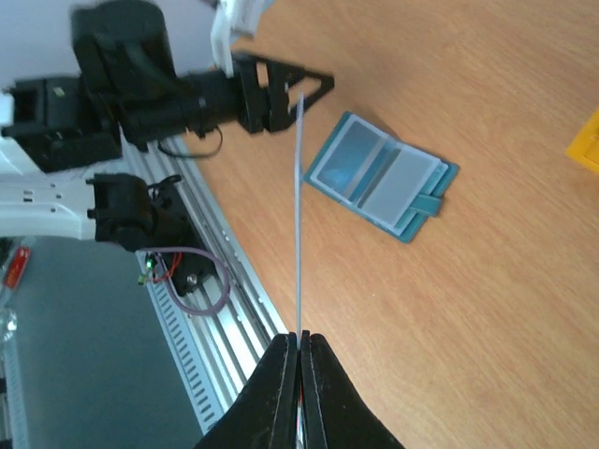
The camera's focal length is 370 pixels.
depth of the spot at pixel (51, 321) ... 26 in
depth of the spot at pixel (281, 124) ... 14 in
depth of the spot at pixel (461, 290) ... 15 in
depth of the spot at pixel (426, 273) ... 16 in
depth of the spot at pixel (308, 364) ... 3 in
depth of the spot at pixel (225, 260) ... 21 in
